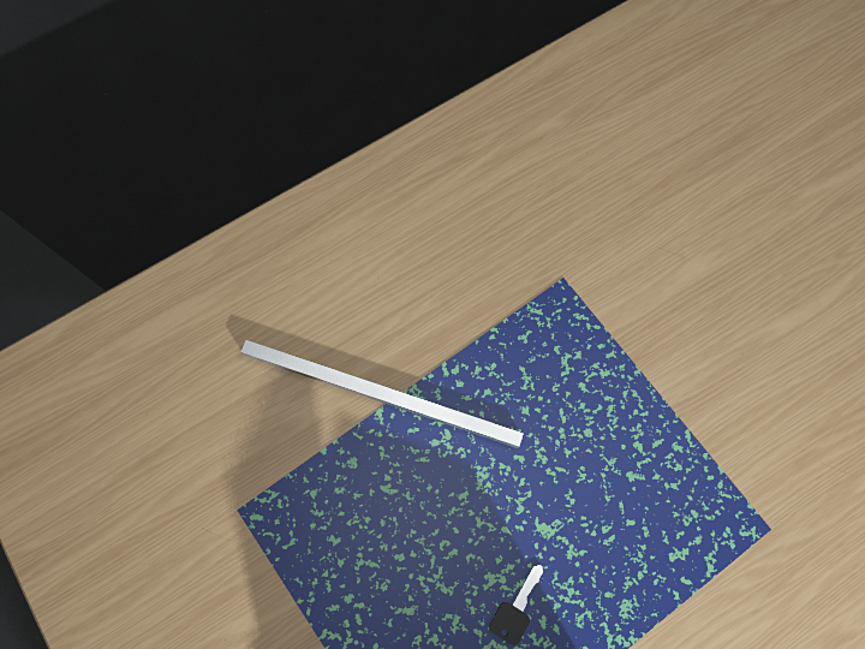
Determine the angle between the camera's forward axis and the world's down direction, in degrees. 16 deg.
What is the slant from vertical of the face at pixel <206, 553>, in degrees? 90 deg.
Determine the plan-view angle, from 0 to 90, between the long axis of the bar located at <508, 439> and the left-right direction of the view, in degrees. 19 deg.
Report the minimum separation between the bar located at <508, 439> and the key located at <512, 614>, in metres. 0.071 metres.
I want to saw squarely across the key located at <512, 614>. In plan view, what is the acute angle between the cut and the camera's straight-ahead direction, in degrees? 59 deg.
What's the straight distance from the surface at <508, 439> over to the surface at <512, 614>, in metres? 0.102 metres.
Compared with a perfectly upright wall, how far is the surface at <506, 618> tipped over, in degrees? 90 deg.
